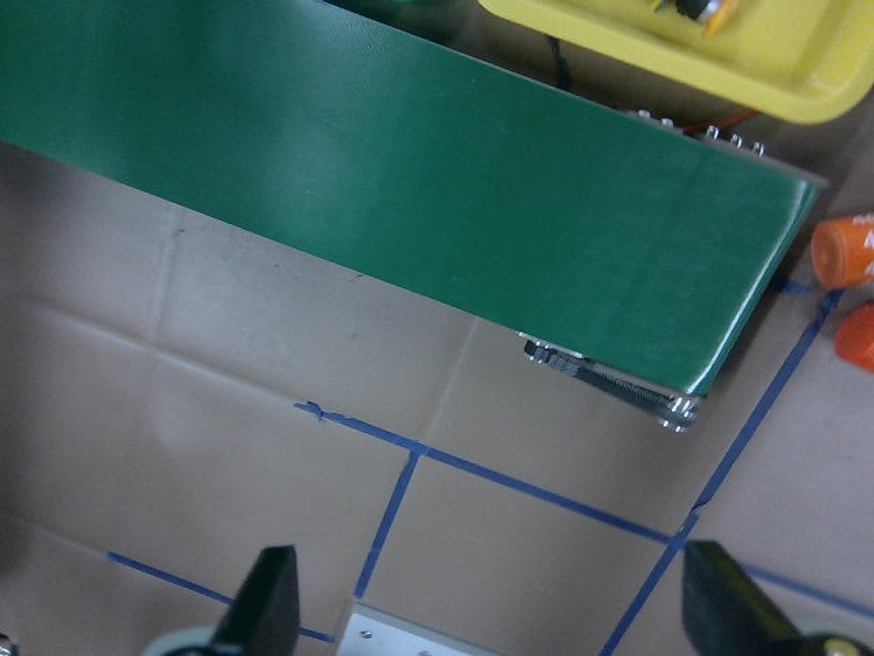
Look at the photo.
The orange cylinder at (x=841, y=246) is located 14.4 in from the end effector's fingertips.
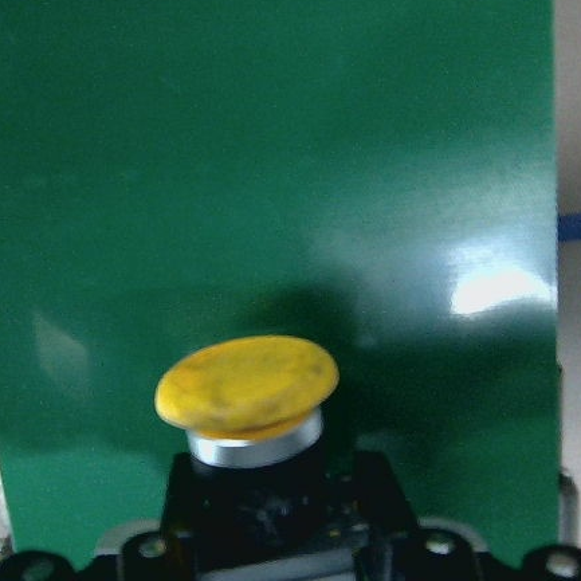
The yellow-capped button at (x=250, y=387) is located 1.7 in from the end effector's fingertips.
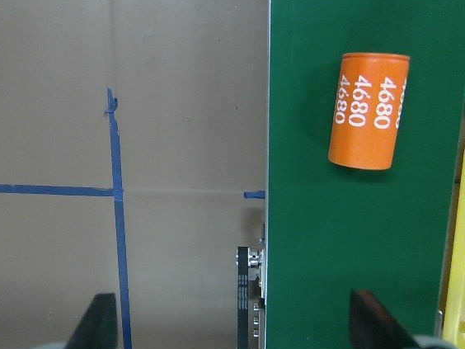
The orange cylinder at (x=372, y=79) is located 7.5 in from the end effector's fingertips.
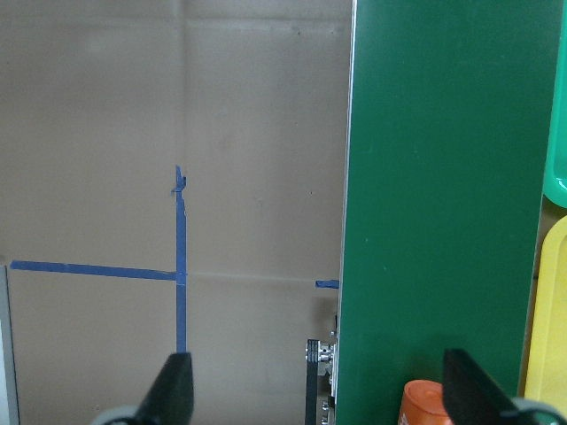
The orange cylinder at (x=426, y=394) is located 8.4 in from the end effector's fingertips.
